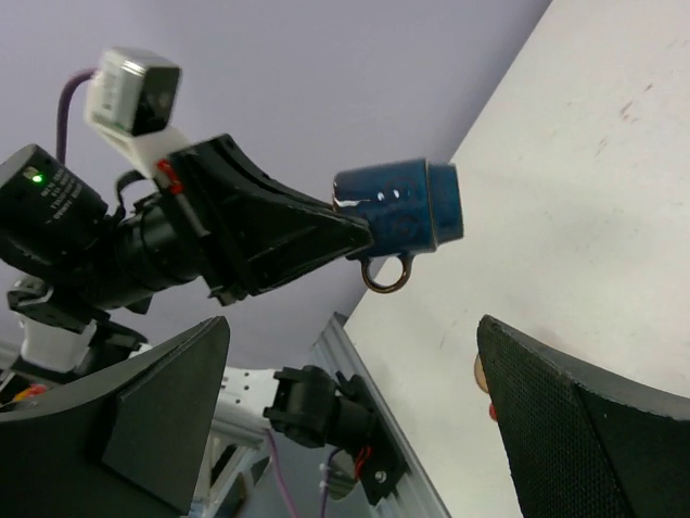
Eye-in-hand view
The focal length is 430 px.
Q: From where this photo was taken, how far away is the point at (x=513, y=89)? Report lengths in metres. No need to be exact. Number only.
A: 0.69
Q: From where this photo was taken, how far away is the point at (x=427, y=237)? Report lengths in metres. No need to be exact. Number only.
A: 0.27
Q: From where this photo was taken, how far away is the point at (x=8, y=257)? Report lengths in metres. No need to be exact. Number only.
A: 0.26
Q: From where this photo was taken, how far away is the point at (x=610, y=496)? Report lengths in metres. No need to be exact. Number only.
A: 0.07
